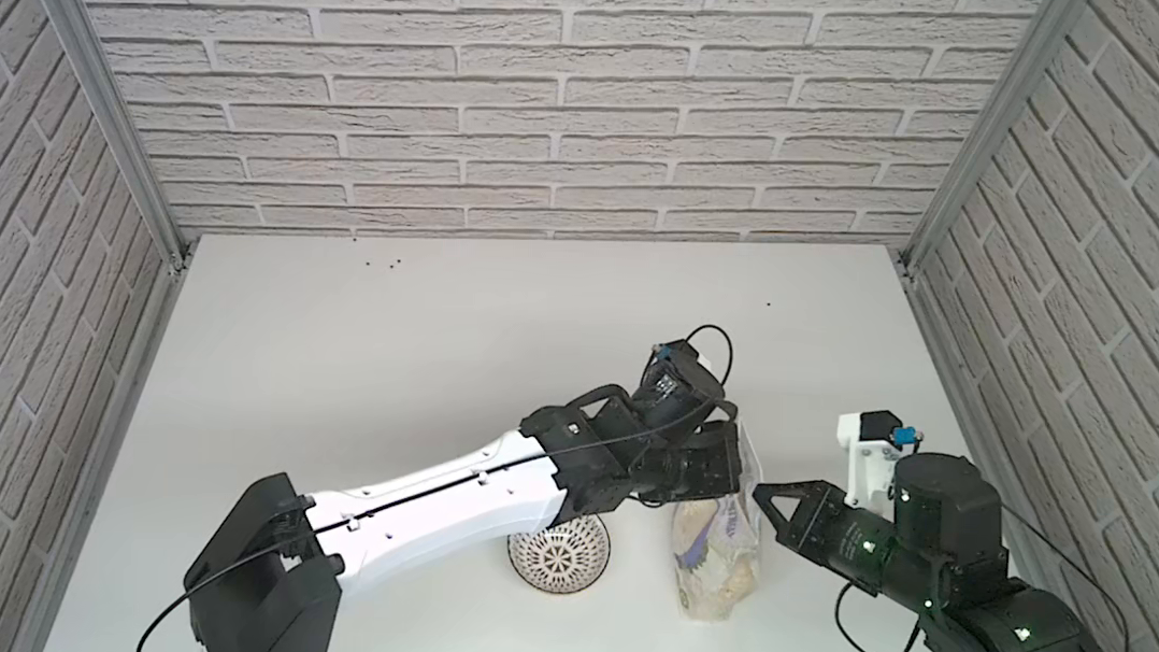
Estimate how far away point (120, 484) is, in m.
0.97
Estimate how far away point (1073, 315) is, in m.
0.92
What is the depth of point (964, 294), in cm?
114.9
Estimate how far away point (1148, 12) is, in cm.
82.5
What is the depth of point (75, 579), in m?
0.89
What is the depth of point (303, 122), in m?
1.08
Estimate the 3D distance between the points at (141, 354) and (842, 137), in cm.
106.2
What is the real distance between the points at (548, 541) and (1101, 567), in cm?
62.4
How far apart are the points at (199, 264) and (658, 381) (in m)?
0.89
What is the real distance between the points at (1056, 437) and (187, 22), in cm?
118.9
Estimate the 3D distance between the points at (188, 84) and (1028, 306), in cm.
113.3
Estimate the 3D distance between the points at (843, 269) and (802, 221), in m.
0.10
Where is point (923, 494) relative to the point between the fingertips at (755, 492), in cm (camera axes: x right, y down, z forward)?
5.8, -4.0, -19.8
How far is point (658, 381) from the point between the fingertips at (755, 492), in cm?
23.7
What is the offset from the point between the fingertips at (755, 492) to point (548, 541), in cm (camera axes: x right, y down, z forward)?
-19.3, 9.0, 15.0
